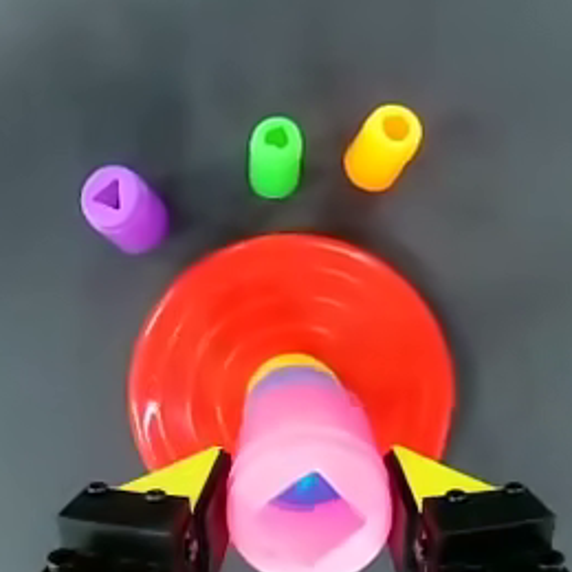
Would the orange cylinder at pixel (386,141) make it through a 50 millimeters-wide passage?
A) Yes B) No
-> A
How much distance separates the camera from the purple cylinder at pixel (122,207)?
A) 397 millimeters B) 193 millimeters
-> B
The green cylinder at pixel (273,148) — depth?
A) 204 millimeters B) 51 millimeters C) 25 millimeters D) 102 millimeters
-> A
